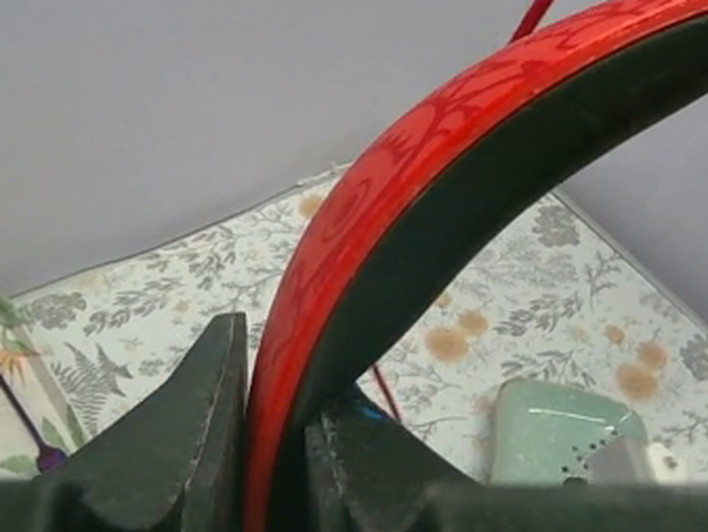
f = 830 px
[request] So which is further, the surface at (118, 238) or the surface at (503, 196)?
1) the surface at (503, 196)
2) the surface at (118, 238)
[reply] 2)
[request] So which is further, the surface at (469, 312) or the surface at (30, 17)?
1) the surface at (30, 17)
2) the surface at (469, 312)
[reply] 2)
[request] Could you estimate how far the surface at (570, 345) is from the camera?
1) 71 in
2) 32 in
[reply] 2)
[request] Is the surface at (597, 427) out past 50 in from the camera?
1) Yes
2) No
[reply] 2)
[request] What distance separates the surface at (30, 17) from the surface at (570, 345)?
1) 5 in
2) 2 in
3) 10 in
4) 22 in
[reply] 4)
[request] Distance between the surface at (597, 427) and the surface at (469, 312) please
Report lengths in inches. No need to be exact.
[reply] 6 in
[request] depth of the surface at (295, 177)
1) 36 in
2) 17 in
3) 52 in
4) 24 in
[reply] 1)
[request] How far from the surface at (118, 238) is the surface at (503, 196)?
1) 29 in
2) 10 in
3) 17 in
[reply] 1)
